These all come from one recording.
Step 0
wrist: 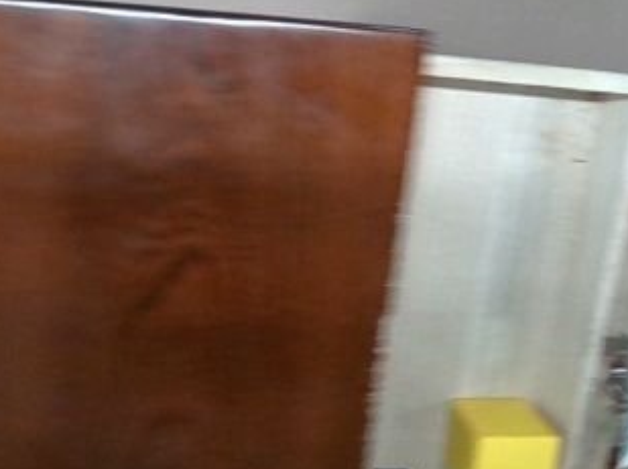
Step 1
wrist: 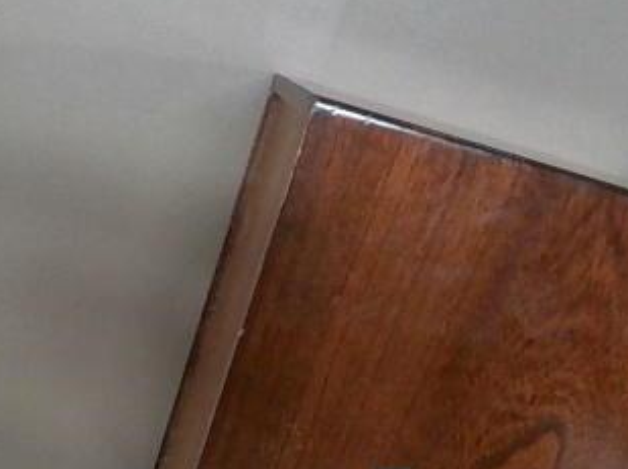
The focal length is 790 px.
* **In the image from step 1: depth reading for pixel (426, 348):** 380 millimeters
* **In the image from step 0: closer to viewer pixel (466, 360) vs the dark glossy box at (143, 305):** the dark glossy box at (143, 305)
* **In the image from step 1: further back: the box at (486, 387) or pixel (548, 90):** pixel (548, 90)
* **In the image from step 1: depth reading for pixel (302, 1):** 536 millimeters
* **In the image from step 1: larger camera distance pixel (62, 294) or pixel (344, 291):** pixel (62, 294)
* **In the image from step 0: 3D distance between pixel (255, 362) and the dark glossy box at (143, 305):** 64 millimeters
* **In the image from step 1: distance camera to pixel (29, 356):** 569 millimeters
